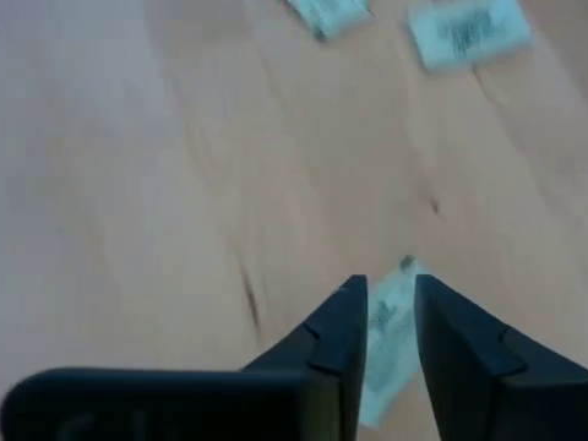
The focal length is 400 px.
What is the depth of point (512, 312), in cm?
16.7
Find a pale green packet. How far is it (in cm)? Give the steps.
Position in the image: (387, 337)
Endpoints: (386, 409), (400, 263)
Span in the image = sqrt((400 - 386)^2 + (409 - 263)^2) = 147 px
Actual span ≈ 5.8 cm
Distance = focal length * actual span / span in the image = 400 * 5.8 / 147 = 15.8 cm
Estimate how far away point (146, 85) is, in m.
0.182
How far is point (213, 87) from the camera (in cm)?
18.4
